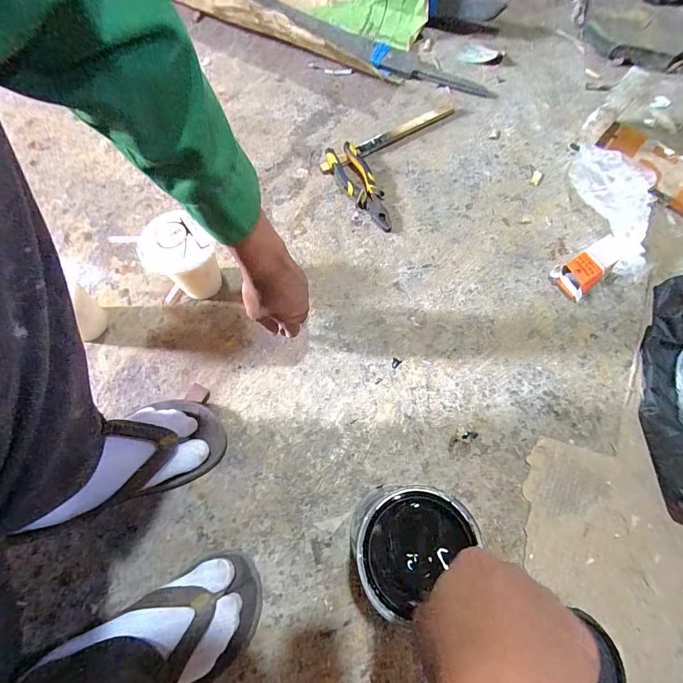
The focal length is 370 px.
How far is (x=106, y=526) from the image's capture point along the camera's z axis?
0.42m

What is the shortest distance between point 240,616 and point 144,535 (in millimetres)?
144

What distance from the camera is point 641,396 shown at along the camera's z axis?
19.79 inches

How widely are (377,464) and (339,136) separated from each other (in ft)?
1.87

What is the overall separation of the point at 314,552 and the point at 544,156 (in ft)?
2.46

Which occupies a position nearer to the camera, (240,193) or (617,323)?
(240,193)

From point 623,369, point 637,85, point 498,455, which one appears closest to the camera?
point 498,455

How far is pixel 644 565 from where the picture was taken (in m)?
0.43

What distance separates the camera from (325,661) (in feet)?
1.27

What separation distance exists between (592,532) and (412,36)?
0.95 metres

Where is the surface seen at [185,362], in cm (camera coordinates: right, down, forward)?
(-21.2, 2.8, 50.1)

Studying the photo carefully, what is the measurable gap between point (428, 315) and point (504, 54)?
647mm

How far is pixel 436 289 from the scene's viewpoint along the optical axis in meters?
0.56

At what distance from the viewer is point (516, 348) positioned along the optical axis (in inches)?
20.74

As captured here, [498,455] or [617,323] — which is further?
[617,323]

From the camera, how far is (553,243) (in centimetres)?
60.0

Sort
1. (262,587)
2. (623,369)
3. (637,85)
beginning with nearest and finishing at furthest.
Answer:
(262,587) → (623,369) → (637,85)

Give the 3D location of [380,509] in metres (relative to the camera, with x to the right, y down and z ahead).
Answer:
(0.036, 0.152, 0.333)

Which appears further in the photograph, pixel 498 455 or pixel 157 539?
pixel 498 455

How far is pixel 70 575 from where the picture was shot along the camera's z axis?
407 mm

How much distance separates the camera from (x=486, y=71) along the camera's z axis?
0.76m

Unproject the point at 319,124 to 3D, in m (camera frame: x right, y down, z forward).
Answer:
(-0.041, -0.401, 0.682)

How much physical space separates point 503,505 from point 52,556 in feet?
1.72
